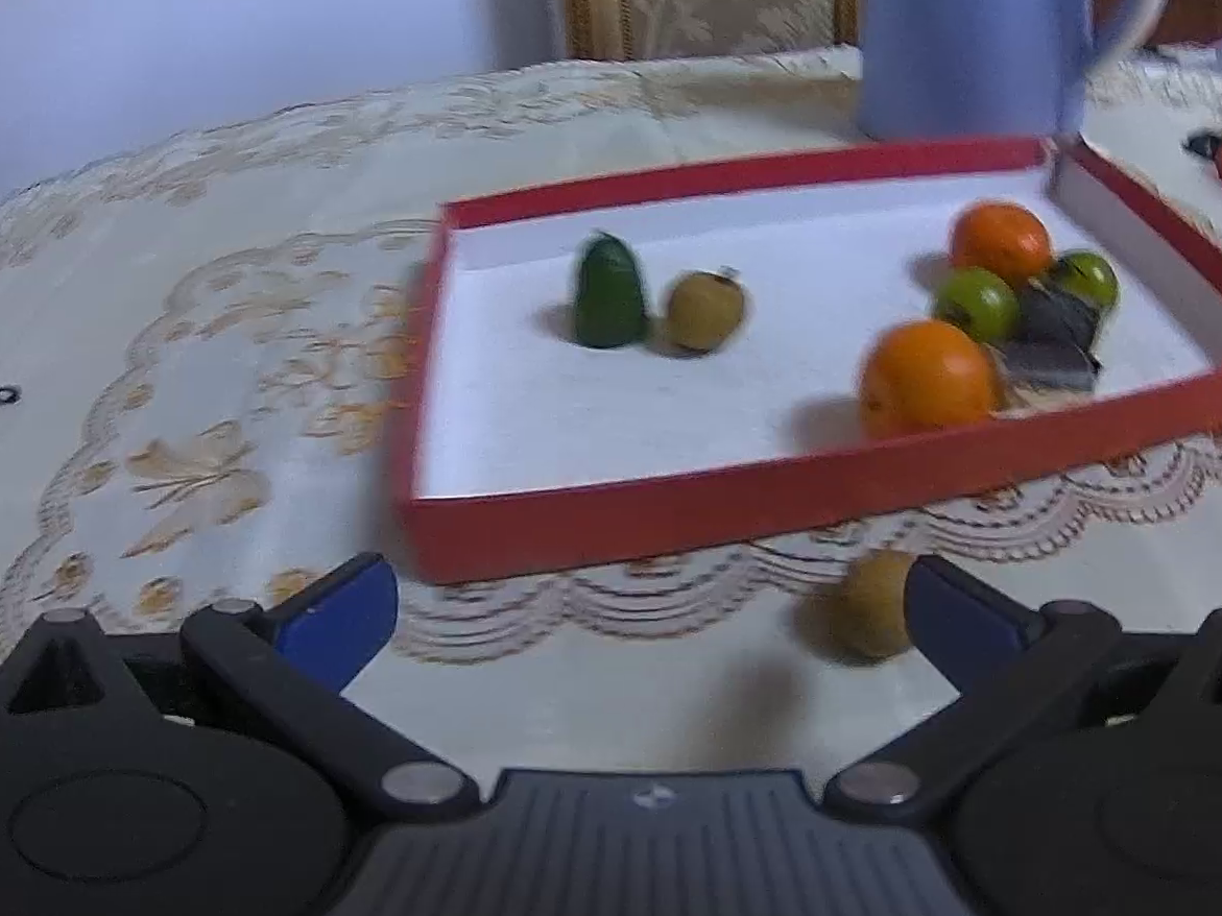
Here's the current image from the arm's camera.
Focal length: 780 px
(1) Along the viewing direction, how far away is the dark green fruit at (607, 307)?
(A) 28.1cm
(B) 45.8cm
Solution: (A)
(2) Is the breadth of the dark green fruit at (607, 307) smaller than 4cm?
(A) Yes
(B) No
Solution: (A)
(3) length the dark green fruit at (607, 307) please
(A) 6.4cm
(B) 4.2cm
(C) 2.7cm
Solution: (B)
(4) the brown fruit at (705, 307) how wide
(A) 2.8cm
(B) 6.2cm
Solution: (A)
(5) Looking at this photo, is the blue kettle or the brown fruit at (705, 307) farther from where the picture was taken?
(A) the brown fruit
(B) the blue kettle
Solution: (B)
